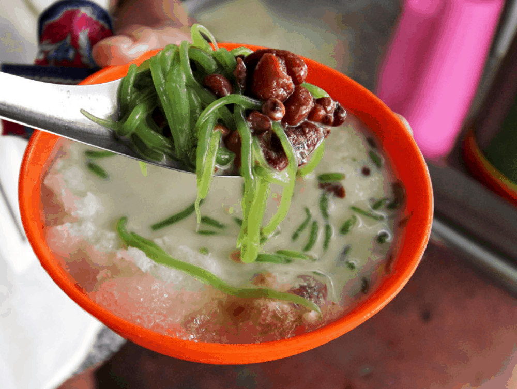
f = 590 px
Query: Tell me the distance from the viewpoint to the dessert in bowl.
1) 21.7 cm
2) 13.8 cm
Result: 1)
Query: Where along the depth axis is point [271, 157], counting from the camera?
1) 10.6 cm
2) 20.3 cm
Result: 2)
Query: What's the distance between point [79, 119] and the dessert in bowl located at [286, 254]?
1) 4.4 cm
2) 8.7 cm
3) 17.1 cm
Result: 2)
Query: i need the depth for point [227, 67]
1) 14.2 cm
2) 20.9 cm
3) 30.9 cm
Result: 2)
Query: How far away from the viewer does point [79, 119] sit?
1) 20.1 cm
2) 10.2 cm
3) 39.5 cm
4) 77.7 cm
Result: 1)
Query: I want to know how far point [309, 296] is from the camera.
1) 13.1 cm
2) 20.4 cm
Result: 2)
